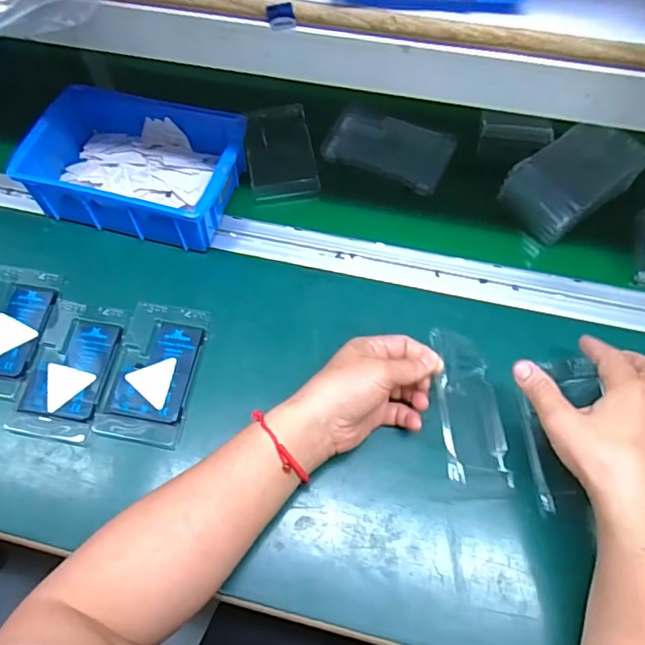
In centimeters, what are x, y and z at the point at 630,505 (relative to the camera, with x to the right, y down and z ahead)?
(18.9, 11.3, 32.9)

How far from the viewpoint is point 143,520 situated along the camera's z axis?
354 millimetres

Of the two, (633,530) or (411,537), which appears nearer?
(633,530)

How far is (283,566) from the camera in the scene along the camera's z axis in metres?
0.396

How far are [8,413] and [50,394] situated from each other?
38mm

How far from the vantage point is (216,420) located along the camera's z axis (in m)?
0.448

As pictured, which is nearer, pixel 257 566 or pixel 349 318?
pixel 257 566

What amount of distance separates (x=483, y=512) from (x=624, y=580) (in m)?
0.105

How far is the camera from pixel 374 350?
41.7 cm

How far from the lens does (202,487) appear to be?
360mm

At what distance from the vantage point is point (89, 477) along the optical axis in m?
0.426

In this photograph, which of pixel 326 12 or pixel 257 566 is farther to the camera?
pixel 257 566

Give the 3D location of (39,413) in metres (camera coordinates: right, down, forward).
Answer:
(-0.247, 0.079, 0.445)

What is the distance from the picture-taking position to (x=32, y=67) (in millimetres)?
725

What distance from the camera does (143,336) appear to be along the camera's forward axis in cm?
47.2

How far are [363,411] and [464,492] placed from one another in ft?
0.381

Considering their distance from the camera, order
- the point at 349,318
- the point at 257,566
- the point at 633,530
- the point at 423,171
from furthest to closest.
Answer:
1. the point at 423,171
2. the point at 349,318
3. the point at 257,566
4. the point at 633,530

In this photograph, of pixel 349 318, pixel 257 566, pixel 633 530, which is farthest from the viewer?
pixel 349 318

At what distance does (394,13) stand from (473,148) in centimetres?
27.1

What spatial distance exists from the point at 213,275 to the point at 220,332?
64 mm

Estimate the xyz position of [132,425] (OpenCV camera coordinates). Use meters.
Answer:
(-0.163, 0.088, 0.442)

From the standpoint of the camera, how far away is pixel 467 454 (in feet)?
1.421

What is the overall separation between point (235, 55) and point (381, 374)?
0.248 metres
